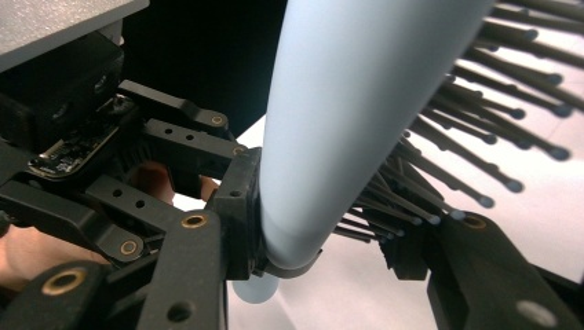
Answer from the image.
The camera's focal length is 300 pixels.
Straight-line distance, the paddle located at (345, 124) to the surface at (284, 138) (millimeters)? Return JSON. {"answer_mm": 13}
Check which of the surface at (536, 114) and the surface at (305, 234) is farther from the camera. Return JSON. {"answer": "surface at (536, 114)"}
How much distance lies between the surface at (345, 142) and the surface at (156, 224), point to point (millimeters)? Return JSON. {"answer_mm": 81}
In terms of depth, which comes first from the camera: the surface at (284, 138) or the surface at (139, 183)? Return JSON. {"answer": "surface at (284, 138)"}
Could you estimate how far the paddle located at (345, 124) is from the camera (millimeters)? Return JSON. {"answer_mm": 50}
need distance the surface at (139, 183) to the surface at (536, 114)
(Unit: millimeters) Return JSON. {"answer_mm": 274}
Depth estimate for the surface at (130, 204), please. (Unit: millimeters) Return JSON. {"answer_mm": 107}
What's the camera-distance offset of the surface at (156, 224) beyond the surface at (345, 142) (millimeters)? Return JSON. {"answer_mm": 52}
